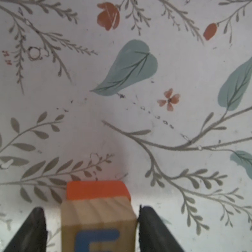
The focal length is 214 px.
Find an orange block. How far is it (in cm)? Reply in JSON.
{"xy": [95, 190], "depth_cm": 10.1}
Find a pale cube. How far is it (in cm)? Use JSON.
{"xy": [97, 249], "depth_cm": 8.2}
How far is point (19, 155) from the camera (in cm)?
10.3
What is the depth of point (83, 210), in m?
0.087
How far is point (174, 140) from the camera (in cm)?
11.4
